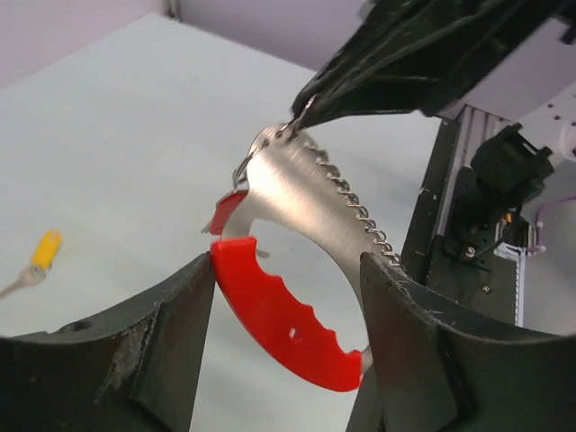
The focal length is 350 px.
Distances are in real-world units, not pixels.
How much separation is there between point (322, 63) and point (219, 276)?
773mm

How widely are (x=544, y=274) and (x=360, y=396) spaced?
1.113 ft

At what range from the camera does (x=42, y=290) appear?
1.283 feet

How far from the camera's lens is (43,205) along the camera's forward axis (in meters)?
0.457

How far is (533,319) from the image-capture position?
18.01 inches

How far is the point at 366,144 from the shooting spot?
0.625 metres

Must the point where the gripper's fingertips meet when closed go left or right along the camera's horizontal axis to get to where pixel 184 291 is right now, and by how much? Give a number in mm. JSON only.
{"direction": "left", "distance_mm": 30}

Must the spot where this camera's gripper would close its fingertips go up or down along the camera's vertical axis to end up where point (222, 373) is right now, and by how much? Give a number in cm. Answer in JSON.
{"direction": "down", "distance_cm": 14.4}

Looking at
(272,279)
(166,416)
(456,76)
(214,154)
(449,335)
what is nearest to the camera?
(449,335)

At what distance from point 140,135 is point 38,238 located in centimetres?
21.6

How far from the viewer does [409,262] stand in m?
0.497

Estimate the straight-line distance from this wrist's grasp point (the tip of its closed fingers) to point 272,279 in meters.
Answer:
0.013

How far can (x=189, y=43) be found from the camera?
74.5cm

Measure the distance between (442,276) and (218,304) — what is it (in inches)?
11.73

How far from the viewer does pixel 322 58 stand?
0.800m

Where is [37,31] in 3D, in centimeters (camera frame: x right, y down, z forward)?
(-43.2, -31.8, 59.4)

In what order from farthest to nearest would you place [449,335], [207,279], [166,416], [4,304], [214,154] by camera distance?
[214,154], [4,304], [207,279], [166,416], [449,335]

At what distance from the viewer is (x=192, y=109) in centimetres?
61.6

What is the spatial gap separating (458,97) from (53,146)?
1.825 ft

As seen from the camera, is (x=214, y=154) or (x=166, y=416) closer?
(x=166, y=416)

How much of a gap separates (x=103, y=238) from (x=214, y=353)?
205 mm

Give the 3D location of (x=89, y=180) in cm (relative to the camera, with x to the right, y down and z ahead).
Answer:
(-28.4, -5.4, 49.2)

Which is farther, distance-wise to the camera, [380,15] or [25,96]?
[25,96]

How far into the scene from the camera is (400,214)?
537mm

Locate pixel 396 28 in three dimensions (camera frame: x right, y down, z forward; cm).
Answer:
(4.5, -8.2, 15.0)

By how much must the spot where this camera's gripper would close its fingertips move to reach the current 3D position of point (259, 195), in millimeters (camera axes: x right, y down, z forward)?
(-12, -28, 10)

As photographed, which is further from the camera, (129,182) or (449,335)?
(129,182)
